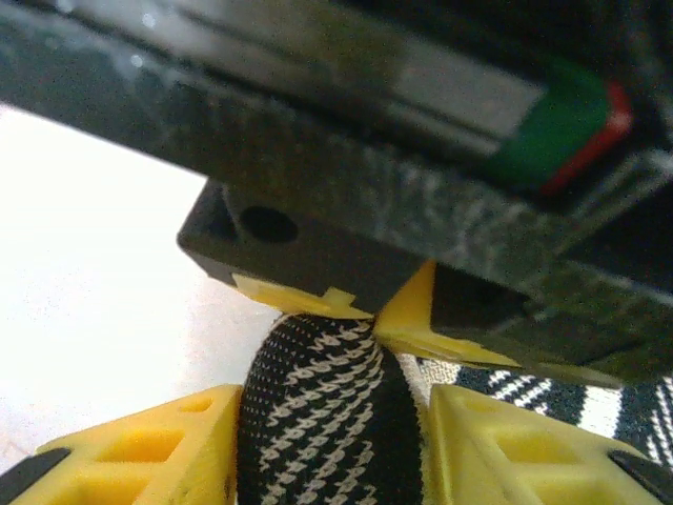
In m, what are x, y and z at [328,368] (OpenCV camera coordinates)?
(-0.001, 0.021, 0.074)

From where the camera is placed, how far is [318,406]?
7.2cm

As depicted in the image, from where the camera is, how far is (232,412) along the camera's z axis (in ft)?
0.255

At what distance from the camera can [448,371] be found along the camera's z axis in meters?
0.120

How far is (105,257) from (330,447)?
3.25 inches

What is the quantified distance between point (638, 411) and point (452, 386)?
91 mm

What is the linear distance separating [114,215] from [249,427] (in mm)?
77

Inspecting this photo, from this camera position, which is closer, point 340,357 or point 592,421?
point 340,357

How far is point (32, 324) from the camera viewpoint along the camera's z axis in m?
0.104

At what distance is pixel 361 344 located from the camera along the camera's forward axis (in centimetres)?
7.7

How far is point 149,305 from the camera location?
11.3cm

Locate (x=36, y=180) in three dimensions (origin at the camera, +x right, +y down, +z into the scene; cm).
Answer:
(-8.4, -2.0, 11.5)

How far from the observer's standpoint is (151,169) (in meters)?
0.125

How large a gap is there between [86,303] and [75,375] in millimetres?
18

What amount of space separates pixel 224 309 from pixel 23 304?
50 millimetres

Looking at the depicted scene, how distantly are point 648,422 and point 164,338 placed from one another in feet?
0.496

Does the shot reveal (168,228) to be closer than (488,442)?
No

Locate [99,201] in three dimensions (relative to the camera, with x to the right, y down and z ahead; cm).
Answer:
(-6.8, -1.5, 11.8)

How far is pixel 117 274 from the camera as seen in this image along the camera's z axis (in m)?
0.113

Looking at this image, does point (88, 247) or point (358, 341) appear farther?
point (88, 247)

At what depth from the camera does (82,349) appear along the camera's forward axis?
0.345 feet
